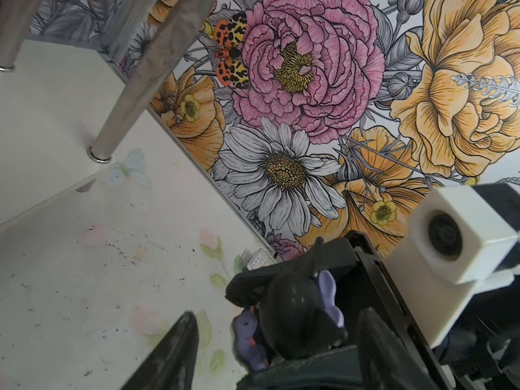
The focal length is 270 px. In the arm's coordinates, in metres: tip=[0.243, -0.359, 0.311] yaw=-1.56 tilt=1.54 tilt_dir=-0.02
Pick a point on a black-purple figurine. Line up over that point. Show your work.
Black-purple figurine: pixel (291, 318)
Going straight down, the gripper lands: below the picture
Error right in the picture: about 0.019 m
Error up in the picture: about 0.019 m
Picture right, in the arm's axes = (cos(yaw), sin(yaw)) = (cos(-1.56), sin(-1.56)) = (0.011, -1.000)
Picture up, in the arm's axes = (-sin(yaw), cos(yaw)) = (1.000, 0.011)
Move = error right * picture right + error up * picture up = 0.019 * (0.011, -1.000) + 0.019 * (1.000, 0.011) = (0.019, -0.019) m
New position = tip + move = (0.243, -0.359) + (0.019, -0.019) = (0.262, -0.378) m
Distance to move = sqrt(0.019^2 + (-0.019)^2) = 0.027 m
Lined up before moving (within 0.02 m)? 0.027 >= 0.02, so no
